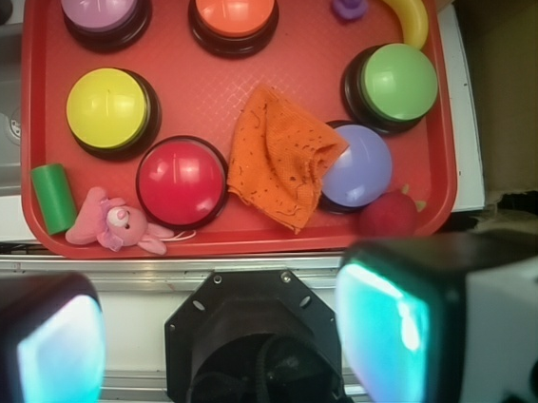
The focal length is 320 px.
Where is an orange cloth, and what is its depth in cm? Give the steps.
Pixel: (283, 151)
Edges: (252, 204), (306, 111)
Size in pixels = sqrt((306 - 252)^2 + (204 - 111)^2) = 108 px
Physical size: about 9.3 cm
Depth = focal length * physical size / size in pixels = 320 * 9.3 / 108 = 27.6 cm
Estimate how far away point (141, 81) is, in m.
0.289
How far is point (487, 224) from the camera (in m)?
0.306
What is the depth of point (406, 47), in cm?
27.5
